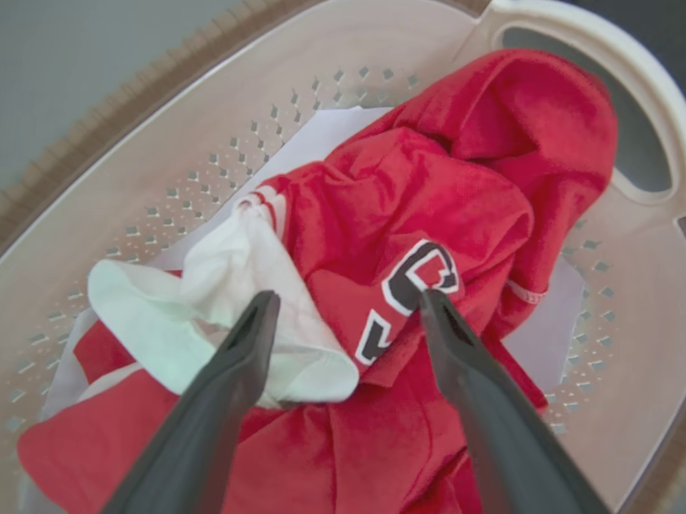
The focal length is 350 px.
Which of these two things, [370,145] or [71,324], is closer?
[370,145]

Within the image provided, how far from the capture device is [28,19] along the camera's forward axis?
11.06 inches

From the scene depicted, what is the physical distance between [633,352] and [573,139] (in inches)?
3.98

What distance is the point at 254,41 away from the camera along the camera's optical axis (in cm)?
14.3

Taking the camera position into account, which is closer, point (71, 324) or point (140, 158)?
point (140, 158)

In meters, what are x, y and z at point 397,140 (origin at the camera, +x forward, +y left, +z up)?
(0.146, -0.023, 0.048)

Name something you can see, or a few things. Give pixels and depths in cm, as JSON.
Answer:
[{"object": "white sheet", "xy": [546, 336], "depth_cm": 20.2}, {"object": "cream basket", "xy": [664, 113], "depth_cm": 11.4}]

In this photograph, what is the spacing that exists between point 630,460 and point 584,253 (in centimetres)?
9.6

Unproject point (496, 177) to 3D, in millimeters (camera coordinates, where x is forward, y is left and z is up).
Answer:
(140, -62, 32)

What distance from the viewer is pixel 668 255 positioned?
143 millimetres

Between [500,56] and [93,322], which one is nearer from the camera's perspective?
[500,56]

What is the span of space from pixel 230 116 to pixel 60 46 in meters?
0.24

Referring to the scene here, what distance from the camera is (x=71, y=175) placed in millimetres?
124

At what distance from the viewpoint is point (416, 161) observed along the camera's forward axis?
140mm

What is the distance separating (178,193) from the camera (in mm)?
174

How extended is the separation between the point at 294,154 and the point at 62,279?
13.3 centimetres

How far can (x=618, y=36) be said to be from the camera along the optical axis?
0.11m

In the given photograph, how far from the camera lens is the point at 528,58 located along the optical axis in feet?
0.41
